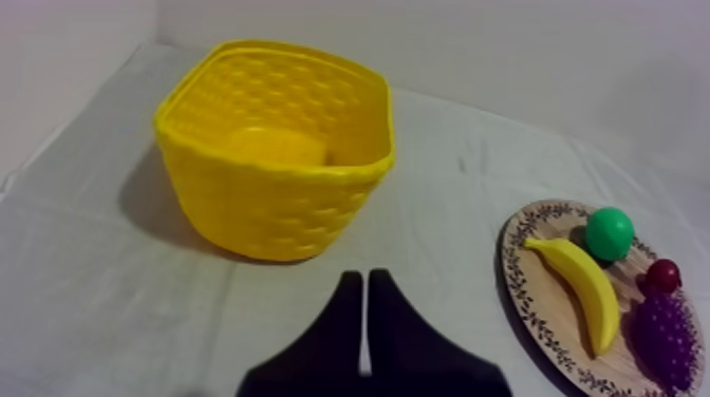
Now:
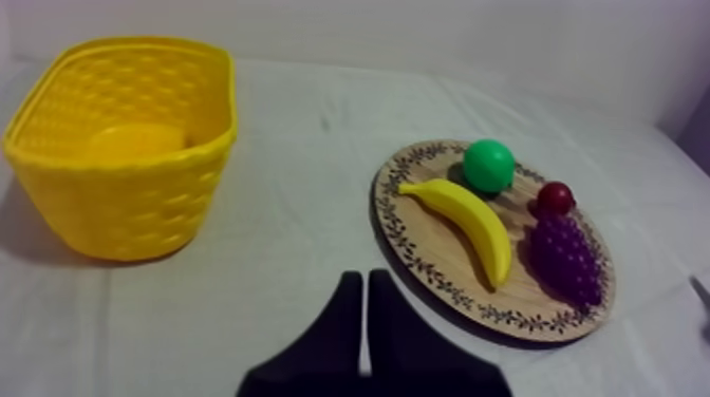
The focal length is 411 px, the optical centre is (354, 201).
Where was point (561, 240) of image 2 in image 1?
[665, 319]
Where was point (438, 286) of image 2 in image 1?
[547, 343]
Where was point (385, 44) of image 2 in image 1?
[525, 96]
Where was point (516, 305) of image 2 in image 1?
[611, 376]
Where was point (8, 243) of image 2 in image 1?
[132, 214]
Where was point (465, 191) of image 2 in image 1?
[586, 256]
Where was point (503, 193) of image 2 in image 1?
[616, 263]
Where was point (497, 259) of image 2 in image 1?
[604, 326]
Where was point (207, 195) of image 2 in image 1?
[352, 214]
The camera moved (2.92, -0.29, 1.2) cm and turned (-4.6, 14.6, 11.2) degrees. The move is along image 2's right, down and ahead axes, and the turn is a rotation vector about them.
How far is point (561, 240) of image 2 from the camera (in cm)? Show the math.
In image 1: (665, 319)
Lens distortion: too large to triangulate
Estimated depth: about 39.9 cm
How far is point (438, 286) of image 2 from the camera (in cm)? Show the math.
In image 1: (547, 343)
Lens distortion: too large to triangulate
Estimated depth: about 36.0 cm
